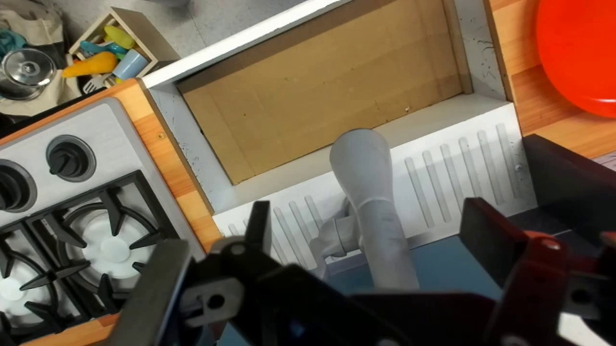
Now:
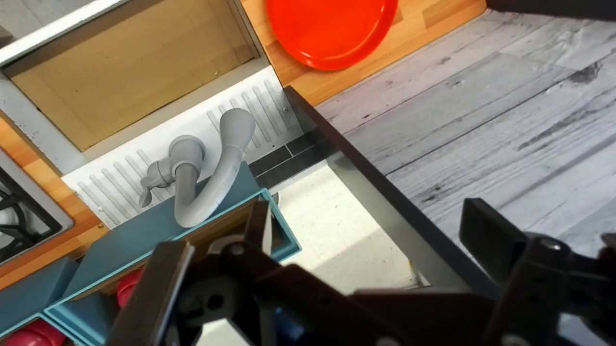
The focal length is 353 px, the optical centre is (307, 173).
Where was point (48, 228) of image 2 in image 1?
hidden
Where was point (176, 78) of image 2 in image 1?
[357, 111]
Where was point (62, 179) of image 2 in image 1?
[213, 218]
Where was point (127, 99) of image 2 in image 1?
[295, 130]
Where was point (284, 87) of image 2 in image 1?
[524, 136]
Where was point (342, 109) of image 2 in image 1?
out of view
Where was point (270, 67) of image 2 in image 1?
[511, 106]
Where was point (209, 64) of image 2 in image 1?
[401, 97]
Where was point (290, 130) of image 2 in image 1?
[517, 199]
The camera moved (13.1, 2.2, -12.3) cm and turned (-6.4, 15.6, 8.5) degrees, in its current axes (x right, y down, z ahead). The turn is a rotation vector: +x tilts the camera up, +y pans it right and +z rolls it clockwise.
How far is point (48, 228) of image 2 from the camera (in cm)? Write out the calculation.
In image 1: hidden, so can't triangulate
Depth by eye ≈ 48.9 cm
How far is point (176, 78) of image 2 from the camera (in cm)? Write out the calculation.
In image 1: (357, 111)
Lens distortion: small
With the camera's turn undone = (357, 111) rotated by (6.4, -15.6, -8.5) degrees = (248, 69)
Disparity in x = 248 - 176 = 72 px
Pixels from centre = 248 - 307 = -59 px
Depth = (focal length × move right - pixels from centre × move ahead) / disparity = (353 × 13.1 - (-59) × (-12.3)) / 72 = (4624.3 - 725.7) / 72 = 3898.6 / 72 = 54.1 cm
